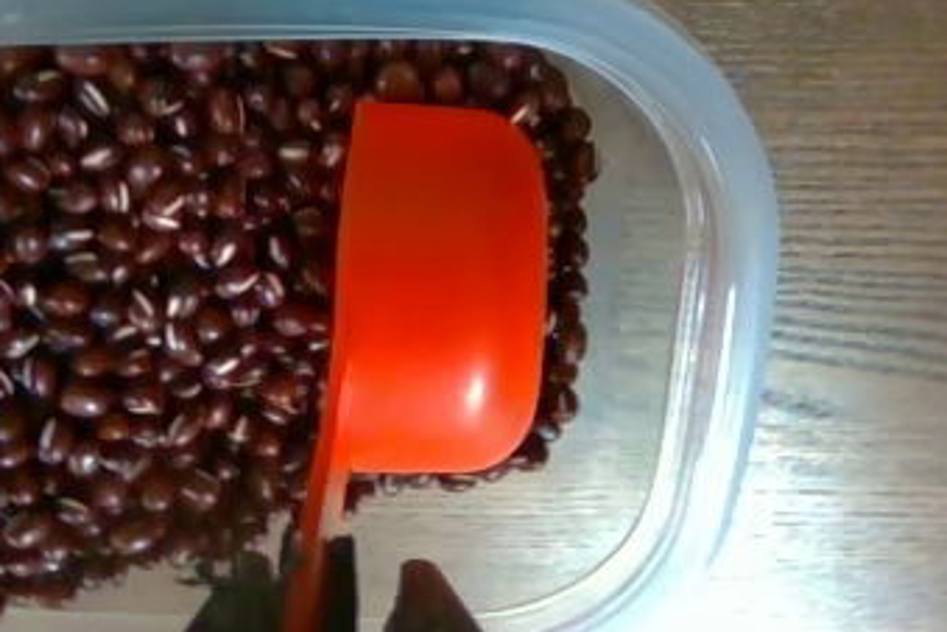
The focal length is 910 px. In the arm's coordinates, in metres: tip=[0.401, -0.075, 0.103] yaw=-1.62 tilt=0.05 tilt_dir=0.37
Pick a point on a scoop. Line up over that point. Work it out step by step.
Scoop: pixel (434, 286)
Where the gripper would land: (350, 426)
Offset right in the image ≈ 0.011 m
Offset up in the image ≈ 0.020 m
Image right, in the arm's axes = (cos(yaw), sin(yaw)) = (cos(-1.62), sin(-1.62)) = (-0.049, -0.999)
Image up, in the arm's axes = (-sin(yaw), cos(yaw)) = (0.999, -0.049)
Move = offset right * image right + offset up * image up = 0.011 * (-0.049, -0.999) + 0.020 * (0.999, -0.049) = (0.019, -0.012) m
Target = tip + move = (0.401, -0.075) + (0.019, -0.012) = (0.420, -0.087) m
Distance to move = sqrt(0.019^2 + (-0.012)^2) = 0.022 m
Lined up before moving (within 0.02 m)? 0.022 >= 0.02, so no
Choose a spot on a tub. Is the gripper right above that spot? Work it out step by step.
Tub: pixel (685, 102)
Where the gripper would land: (350, 426)
Offset right in the image ≈ 0.041 m
Offset up in the image ≈ 0.046 m
Image right, in the arm's axes = (cos(yaw), sin(yaw)) = (cos(-1.62), sin(-1.62)) = (-0.049, -0.999)
Image up, in the arm's axes = (-sin(yaw), cos(yaw)) = (0.999, -0.049)
Move = offset right * image right + offset up * image up = 0.041 * (-0.049, -0.999) + 0.046 * (0.999, -0.049) = (0.044, -0.043) m
Target = tip + move = (0.401, -0.075) + (0.044, -0.043) = (0.445, -0.118) m
Distance to move = sqrt(0.044^2 + (-0.043)^2) = 0.062 m
Lined up (within 0.02 m)? 0.062 >= 0.02, so no
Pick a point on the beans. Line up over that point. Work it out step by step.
Beans: pixel (43, 328)
Where the gripper would land: (350, 426)
Offset right in the image ≈ -0.048 m
Offset up in the image ≈ 0.006 m
Image right, in the arm's axes = (cos(yaw), sin(yaw)) = (cos(-1.62), sin(-1.62)) = (-0.049, -0.999)
Image up, in the arm's axes = (-sin(yaw), cos(yaw)) = (0.999, -0.049)
Move = offset right * image right + offset up * image up = -0.048 * (-0.049, -0.999) + 0.006 * (0.999, -0.049) = (0.008, 0.048) m
Target = tip + move = (0.401, -0.075) + (0.008, 0.048) = (0.409, -0.027) m
Distance to move = sqrt(0.008^2 + 0.048^2) = 0.049 m
Lined up before moving (within 0.02 m)? 0.049 >= 0.02, so no
